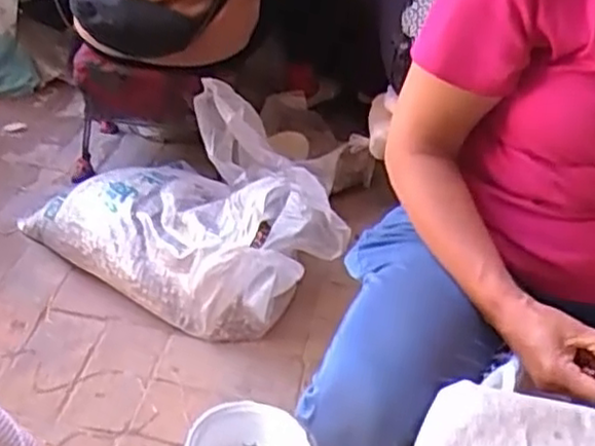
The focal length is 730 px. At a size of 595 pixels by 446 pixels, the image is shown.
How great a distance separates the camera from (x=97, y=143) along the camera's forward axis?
1.769 metres

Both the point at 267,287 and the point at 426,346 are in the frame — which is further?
the point at 267,287

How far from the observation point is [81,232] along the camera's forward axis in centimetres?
130.7

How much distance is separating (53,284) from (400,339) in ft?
2.640

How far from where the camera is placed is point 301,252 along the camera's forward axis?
1.347 meters

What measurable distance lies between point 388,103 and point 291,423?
0.693m

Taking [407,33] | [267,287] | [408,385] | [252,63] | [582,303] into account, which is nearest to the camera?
[408,385]

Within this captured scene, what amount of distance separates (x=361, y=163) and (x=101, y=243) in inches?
23.51

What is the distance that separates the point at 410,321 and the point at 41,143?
1.245 meters

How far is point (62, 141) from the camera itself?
172.8 centimetres

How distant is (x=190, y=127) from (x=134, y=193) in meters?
0.246

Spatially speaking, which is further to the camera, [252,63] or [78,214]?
[252,63]

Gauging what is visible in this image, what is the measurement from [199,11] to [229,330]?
587 mm

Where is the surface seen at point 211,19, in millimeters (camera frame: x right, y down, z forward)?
(-163, -384, 1370)

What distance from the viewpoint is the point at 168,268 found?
124.7cm

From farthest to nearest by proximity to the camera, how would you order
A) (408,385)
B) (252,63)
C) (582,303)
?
1. (252,63)
2. (582,303)
3. (408,385)

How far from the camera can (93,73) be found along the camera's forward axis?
1.459 meters

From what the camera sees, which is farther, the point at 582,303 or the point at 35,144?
the point at 35,144

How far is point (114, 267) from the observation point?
4.176 feet

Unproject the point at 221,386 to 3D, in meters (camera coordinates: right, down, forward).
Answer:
(-0.123, 0.265, 1.174)

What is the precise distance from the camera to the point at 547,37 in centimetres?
70.5

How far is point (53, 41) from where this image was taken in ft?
6.503

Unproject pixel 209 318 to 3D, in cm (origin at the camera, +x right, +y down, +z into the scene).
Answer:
(-15.0, 16.2, 123.5)
